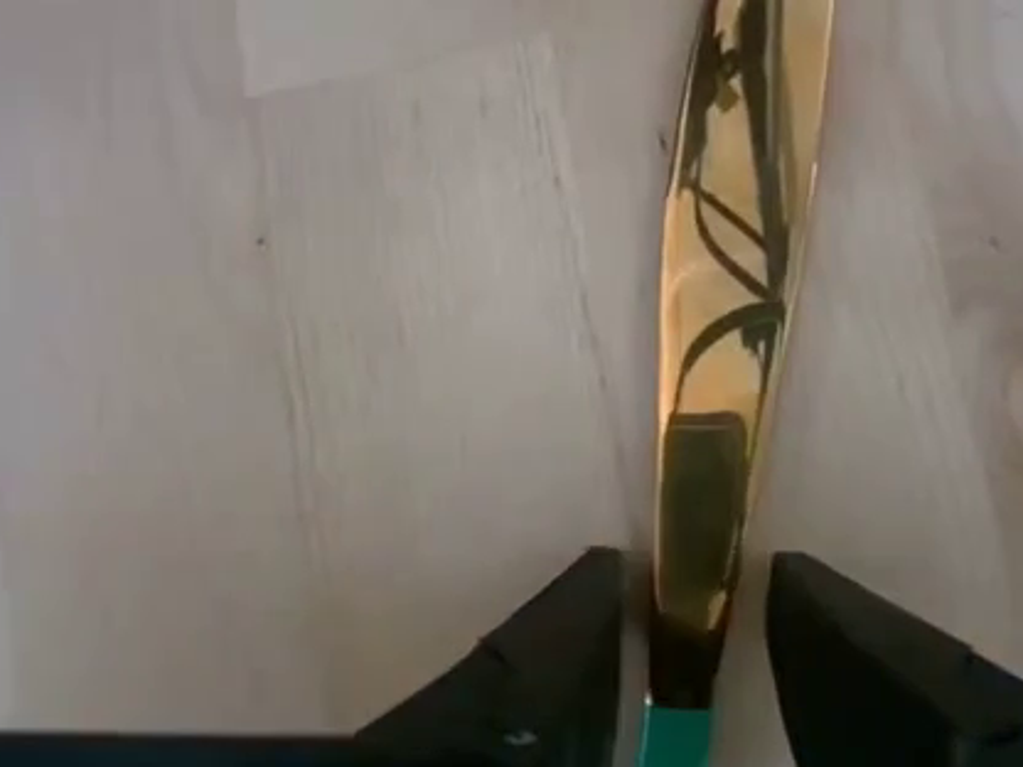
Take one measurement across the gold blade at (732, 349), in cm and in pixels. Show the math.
True span ≈ 1.4 cm
Edges: (661, 339), (780, 356)
Apparent span = √((780 − 661)² + (356 − 339)²) = 120 px
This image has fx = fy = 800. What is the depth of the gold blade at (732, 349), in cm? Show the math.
Distance from the camera = focal length × true span / apparent span = 800 × 1.4 / 120 = 9.3 cm
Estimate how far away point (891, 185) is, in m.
0.098
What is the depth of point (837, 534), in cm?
9.7
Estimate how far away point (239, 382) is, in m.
0.104
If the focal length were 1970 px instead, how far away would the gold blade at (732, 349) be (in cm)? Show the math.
Distance from the camera = focal length × true span / apparent span = 1970 × 1.4 / 120 = 23.0 cm
